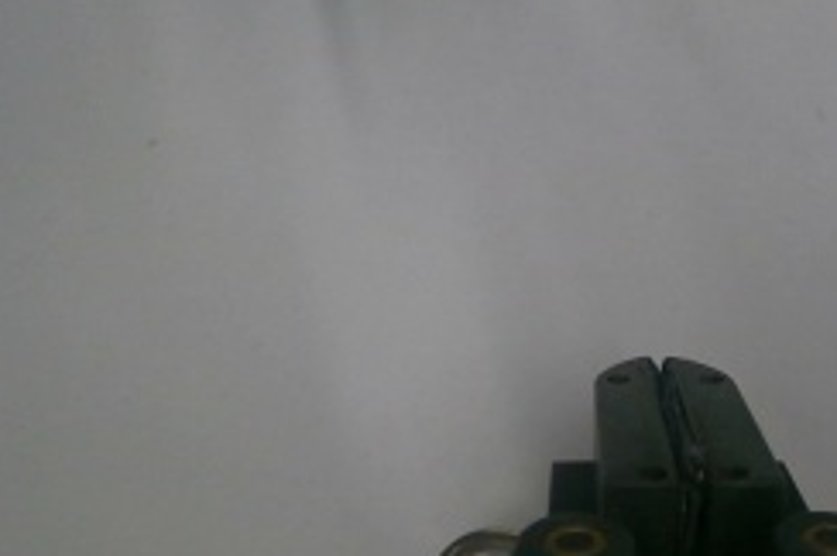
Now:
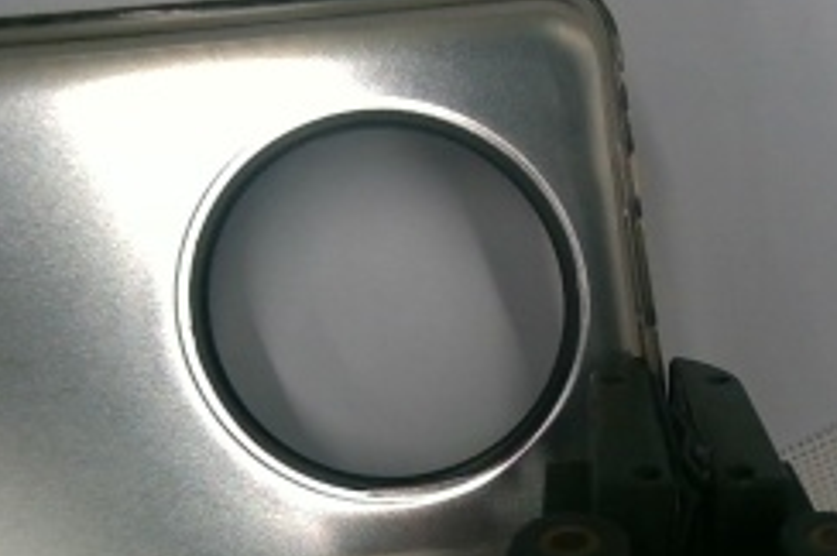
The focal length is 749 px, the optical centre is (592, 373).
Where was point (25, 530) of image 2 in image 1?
out of view
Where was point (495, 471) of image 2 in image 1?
out of view
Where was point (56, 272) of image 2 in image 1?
out of view
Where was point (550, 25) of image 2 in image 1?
out of view
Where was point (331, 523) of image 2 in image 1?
out of view
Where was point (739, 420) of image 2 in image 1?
on the gripper
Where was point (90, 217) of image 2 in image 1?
out of view
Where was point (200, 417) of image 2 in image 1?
out of view
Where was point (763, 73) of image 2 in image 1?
out of view
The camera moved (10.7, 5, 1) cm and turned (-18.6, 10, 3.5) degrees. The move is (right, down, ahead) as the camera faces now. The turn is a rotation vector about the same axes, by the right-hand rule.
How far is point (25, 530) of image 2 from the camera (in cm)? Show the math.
In image 1: out of view, so can't triangulate
Estimated depth ≈ 9.4 cm
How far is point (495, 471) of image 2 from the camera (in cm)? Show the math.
In image 1: out of view, so can't triangulate
Estimated depth ≈ 10.5 cm
